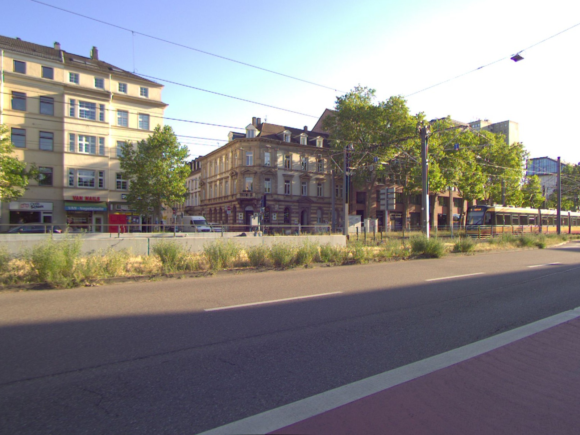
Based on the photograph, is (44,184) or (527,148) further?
(527,148)

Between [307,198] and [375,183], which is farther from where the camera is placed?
[375,183]

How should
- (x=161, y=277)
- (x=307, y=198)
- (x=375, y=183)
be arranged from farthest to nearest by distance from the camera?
(x=375, y=183), (x=307, y=198), (x=161, y=277)

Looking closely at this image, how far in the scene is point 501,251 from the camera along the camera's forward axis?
684 inches

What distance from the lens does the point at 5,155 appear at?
1049 inches

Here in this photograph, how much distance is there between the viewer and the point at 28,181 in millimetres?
33389

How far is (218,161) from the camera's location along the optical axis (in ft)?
192

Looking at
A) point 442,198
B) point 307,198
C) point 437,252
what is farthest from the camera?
point 442,198

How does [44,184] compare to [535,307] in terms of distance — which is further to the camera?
[44,184]

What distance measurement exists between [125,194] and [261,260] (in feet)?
95.3

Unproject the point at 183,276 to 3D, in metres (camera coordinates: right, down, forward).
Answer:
(-2.56, 1.37, 8.44)

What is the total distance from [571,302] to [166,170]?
101 feet

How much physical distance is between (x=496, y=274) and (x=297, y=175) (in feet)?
151

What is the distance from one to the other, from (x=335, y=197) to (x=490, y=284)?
167 ft

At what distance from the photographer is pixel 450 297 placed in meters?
7.13

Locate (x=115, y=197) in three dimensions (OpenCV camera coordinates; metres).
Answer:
(-19.13, -2.06, 38.02)

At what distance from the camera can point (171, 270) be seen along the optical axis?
847cm

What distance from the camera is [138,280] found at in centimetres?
780

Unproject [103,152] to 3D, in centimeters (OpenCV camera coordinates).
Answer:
(-1976, -656, 3678)

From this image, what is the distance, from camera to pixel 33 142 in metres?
33.7

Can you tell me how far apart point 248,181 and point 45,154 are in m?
24.4

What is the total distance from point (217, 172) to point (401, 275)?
52.0 m

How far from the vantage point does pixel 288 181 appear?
54486 mm
